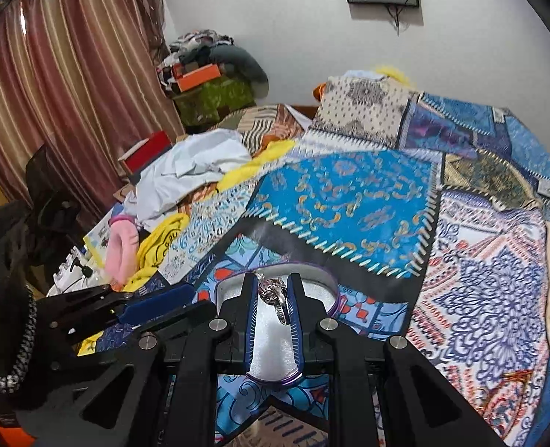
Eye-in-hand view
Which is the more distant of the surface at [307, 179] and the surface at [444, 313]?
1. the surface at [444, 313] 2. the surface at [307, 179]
2.

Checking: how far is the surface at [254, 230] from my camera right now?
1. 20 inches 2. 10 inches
2.

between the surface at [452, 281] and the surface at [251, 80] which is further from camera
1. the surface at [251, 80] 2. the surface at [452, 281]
1.

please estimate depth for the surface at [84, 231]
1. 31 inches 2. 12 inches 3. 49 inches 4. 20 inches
3.

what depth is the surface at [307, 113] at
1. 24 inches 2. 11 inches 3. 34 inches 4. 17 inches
3.

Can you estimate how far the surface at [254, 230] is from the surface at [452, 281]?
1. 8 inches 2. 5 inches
1.

